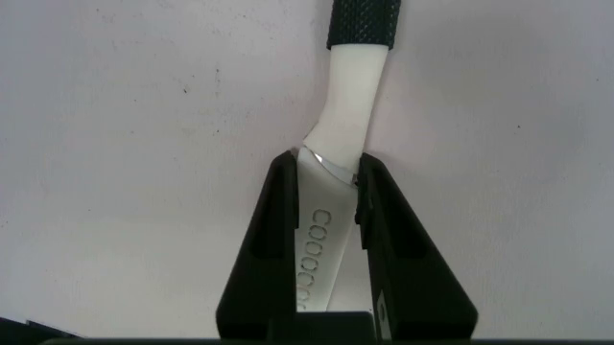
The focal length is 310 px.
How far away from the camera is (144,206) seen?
0.426ft

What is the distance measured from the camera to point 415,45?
0.11m

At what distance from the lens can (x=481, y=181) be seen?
11.9 centimetres

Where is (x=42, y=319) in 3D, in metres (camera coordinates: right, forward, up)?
(-0.126, 0.151, -0.071)

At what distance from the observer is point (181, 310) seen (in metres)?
0.15

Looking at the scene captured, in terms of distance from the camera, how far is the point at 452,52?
10.6cm

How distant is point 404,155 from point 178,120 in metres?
0.09

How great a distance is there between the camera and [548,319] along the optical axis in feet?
0.45

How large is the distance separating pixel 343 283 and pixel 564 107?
0.11m

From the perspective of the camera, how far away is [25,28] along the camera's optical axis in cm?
11.0

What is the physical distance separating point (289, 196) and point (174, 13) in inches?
2.91

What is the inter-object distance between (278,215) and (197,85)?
0.191ft

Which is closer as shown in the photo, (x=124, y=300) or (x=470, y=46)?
(x=470, y=46)

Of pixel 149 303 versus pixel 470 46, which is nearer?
pixel 470 46

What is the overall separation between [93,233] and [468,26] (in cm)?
16.7

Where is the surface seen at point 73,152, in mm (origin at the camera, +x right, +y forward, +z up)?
(-91, 123, 8)

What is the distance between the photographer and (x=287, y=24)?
0.347ft

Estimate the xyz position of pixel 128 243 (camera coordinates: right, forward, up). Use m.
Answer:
(-0.077, 0.136, -0.031)

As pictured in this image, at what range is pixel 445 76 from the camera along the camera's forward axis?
0.11 meters
